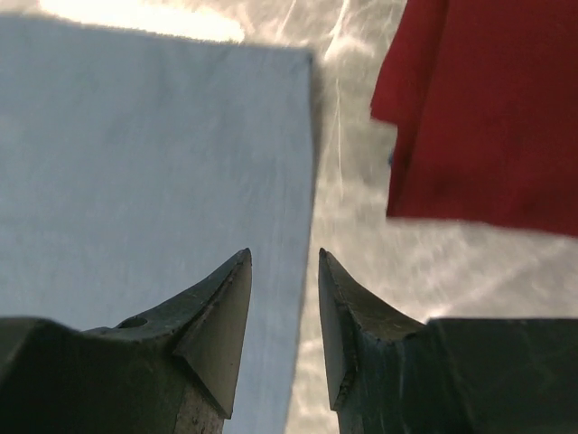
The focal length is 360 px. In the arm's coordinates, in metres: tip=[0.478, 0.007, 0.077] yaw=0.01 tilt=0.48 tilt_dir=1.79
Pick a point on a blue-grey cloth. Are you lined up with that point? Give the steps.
Blue-grey cloth: pixel (157, 154)
Going straight down, the gripper lands at: (299, 203)
Error right in the picture ≈ -0.083 m
Error up in the picture ≈ 0.028 m
Picture right, in the arm's axes = (cos(yaw), sin(yaw)) = (cos(0.01), sin(0.01)) = (1.000, 0.010)
Picture up, in the arm's axes = (-sin(yaw), cos(yaw)) = (-0.010, 1.000)
Move = error right * picture right + error up * picture up = -0.083 * (1.000, 0.010) + 0.028 * (-0.010, 1.000) = (-0.083, 0.027) m
Goal = tip + move = (0.478, 0.007) + (-0.083, 0.027) = (0.395, 0.034) m
Distance to move = sqrt((-0.083)^2 + 0.027^2) = 0.087 m
Lined up (within 0.02 m)? 0.087 >= 0.02, so no
